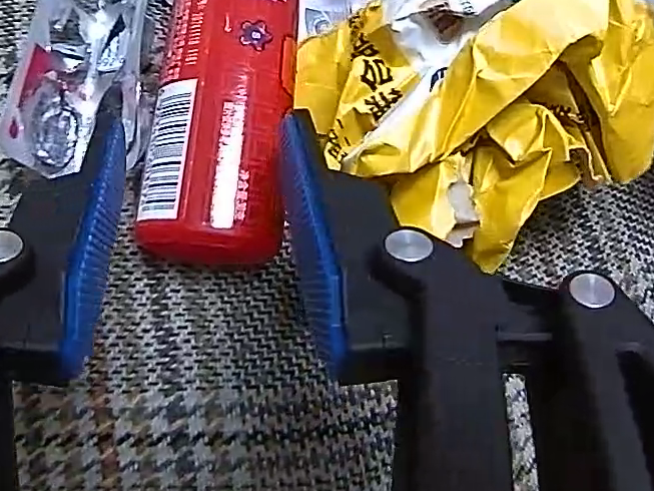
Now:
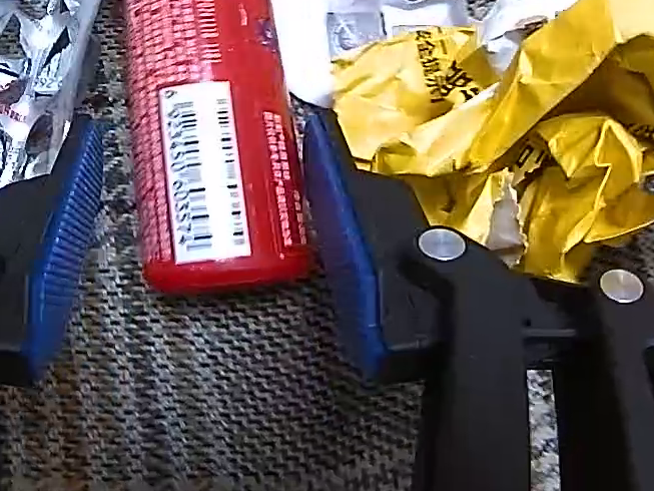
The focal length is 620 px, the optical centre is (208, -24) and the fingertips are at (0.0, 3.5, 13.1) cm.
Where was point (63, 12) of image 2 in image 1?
[115, 3]
